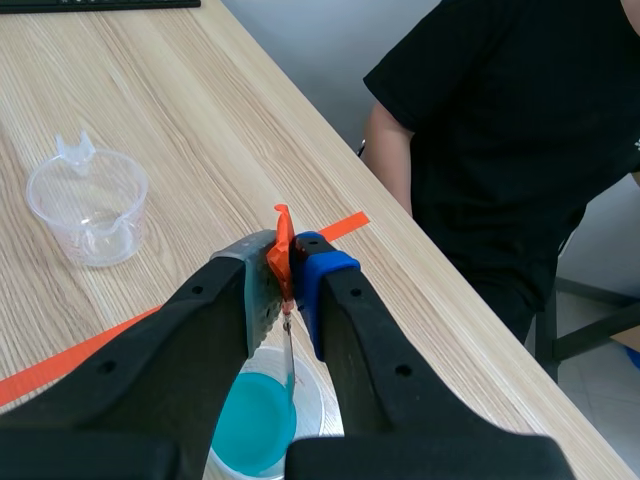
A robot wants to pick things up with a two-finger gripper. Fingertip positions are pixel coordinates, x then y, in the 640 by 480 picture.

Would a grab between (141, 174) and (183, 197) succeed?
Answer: No

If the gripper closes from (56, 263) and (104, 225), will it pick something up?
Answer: Yes

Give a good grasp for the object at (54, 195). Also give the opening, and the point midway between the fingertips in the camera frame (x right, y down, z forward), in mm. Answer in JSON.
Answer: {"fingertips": [[100, 191], [136, 158]], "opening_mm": 55, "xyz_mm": [-208, -64, 392]}

